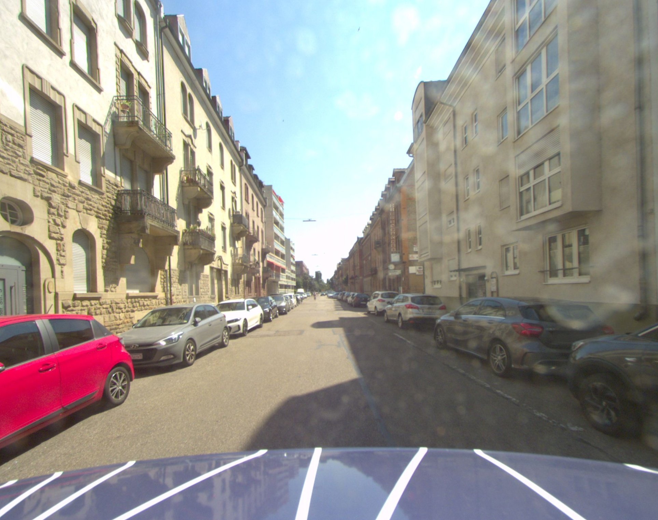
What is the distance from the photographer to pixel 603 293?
8515 millimetres

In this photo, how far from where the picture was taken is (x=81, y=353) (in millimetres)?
4169

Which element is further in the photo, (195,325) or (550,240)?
(550,240)

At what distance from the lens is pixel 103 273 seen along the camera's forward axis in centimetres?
1043

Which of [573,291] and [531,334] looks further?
[573,291]

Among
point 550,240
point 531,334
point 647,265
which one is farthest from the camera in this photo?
point 550,240

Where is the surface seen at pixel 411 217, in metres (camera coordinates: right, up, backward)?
(8.03, 4.06, -31.60)

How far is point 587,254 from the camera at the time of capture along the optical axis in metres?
9.31

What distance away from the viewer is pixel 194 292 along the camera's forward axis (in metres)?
18.2

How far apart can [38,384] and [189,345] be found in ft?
13.3

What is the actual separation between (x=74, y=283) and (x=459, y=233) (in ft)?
57.3

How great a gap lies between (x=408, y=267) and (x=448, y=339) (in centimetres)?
2419

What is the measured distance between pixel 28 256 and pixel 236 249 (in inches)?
836

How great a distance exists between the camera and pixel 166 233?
13192mm

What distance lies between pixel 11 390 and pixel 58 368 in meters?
0.62

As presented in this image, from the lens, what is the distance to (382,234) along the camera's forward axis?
43.3m

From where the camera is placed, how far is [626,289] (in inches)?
310

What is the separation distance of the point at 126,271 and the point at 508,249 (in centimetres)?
1544

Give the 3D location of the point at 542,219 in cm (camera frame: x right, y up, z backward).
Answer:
(645, 117, -985)

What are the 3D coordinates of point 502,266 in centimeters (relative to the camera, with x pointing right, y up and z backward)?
(730, -32, -1344)

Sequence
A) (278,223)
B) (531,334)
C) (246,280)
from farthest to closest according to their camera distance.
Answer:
(278,223), (246,280), (531,334)

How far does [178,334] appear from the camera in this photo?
696 cm
